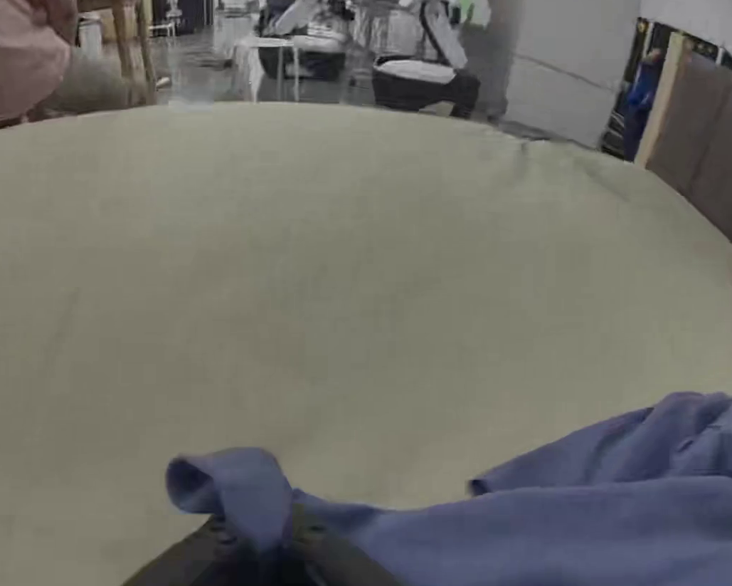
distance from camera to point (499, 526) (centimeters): 14.8
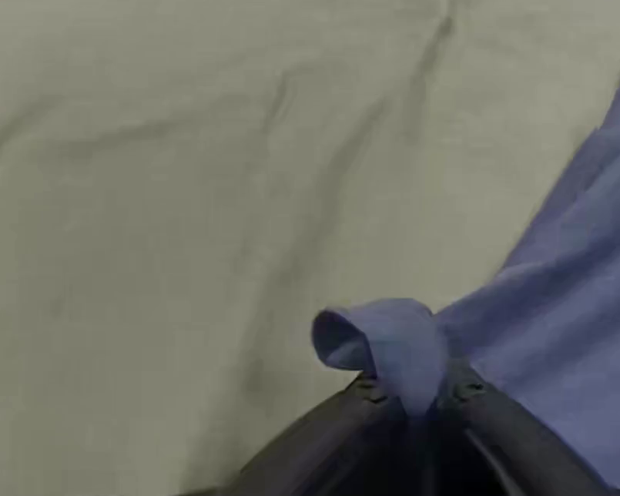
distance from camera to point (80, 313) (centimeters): 14.3
